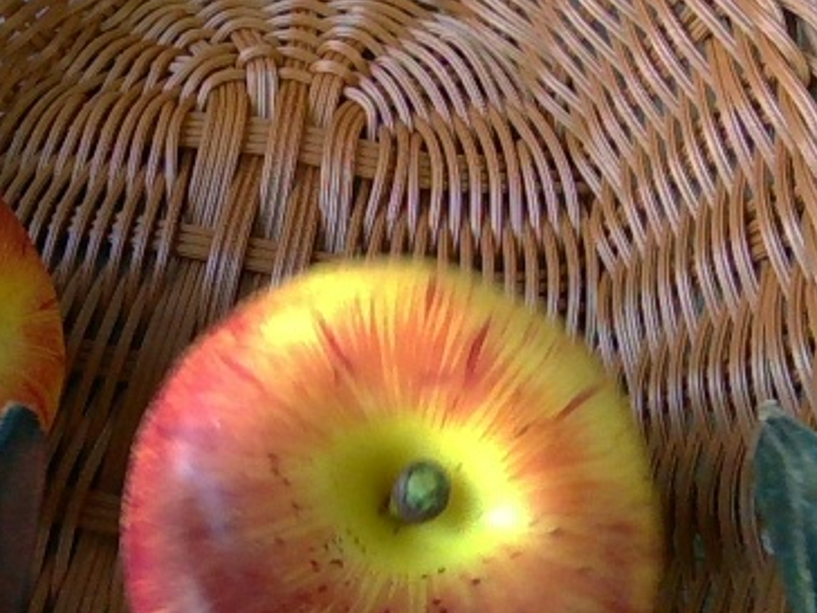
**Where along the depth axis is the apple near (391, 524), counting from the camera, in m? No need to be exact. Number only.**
0.11

